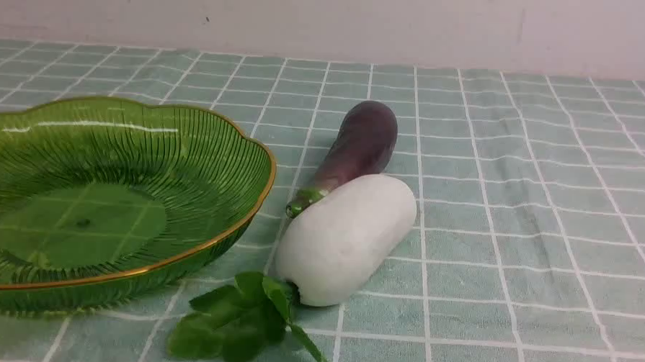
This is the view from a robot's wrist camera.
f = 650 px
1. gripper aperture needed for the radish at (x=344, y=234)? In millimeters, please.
Best guess: 51 mm.
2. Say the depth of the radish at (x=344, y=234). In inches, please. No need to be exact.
Depth: 14 in.
